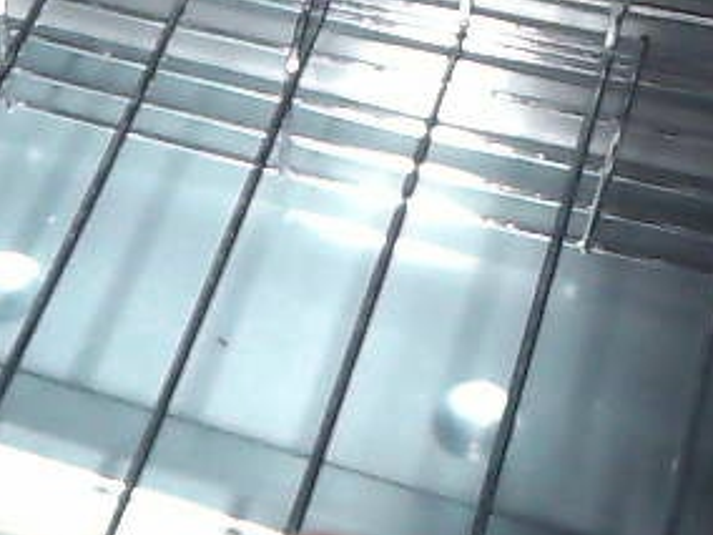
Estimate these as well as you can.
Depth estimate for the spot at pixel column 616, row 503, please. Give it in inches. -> around 8.2 inches
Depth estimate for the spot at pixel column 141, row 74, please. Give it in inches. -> around 9.9 inches
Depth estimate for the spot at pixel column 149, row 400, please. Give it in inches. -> around 8.5 inches
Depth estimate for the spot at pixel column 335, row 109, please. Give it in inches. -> around 9.7 inches
